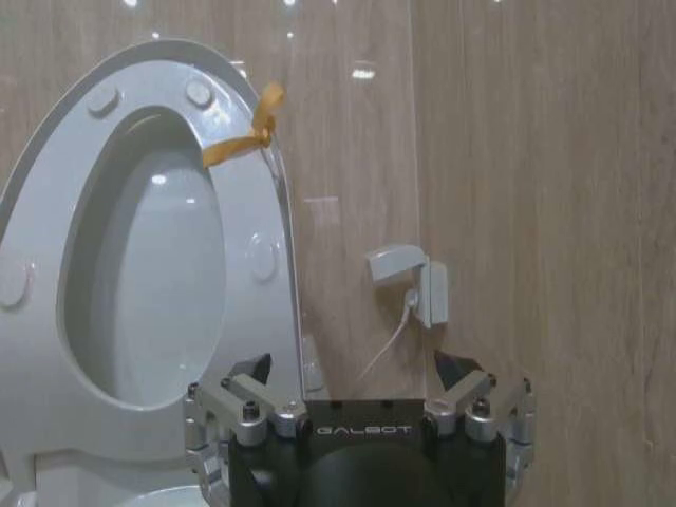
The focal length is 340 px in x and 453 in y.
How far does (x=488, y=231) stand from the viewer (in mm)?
531

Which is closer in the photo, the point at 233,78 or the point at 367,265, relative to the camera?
the point at 233,78

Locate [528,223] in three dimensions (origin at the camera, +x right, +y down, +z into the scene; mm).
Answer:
(236, -32, 434)

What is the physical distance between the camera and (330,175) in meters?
0.749

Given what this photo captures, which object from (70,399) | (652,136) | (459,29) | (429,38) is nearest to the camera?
(652,136)

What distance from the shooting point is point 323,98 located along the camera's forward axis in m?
0.758

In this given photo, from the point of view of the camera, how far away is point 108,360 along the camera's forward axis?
45.2cm

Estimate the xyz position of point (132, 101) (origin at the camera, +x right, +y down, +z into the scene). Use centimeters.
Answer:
(-29.4, -16.2, 47.2)

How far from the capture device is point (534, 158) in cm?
41.7

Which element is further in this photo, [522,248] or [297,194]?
[297,194]

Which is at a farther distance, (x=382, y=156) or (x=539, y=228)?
(x=382, y=156)

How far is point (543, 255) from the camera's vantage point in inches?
16.12

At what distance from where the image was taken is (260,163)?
46.5 centimetres

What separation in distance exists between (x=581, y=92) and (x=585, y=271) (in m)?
0.137

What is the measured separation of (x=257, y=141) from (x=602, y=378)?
1.463ft

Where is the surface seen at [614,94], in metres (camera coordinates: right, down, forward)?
(0.246, -0.110, 0.308)

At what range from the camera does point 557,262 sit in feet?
1.268

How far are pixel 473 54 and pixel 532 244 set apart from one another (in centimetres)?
26.9

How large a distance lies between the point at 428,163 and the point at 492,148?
0.243 m

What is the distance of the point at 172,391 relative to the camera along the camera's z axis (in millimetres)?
475

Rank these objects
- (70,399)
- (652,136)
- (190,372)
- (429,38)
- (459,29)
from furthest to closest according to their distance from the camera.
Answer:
1. (429,38)
2. (459,29)
3. (190,372)
4. (70,399)
5. (652,136)

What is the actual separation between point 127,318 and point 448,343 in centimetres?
56.2

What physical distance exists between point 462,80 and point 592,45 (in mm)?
277
